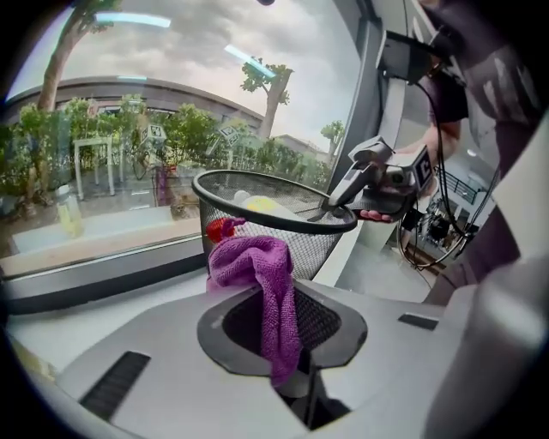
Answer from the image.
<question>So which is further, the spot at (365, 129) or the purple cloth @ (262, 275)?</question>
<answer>The spot at (365, 129)</answer>
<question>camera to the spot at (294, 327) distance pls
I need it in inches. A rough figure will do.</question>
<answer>About 3 in</answer>
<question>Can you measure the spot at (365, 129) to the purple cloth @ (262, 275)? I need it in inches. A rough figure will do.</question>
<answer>About 51 in</answer>
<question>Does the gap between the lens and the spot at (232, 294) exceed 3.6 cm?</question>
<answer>Yes</answer>
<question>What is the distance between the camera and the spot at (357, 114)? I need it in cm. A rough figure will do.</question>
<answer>About 72 cm</answer>
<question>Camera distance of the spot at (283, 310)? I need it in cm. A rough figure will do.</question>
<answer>About 8 cm</answer>
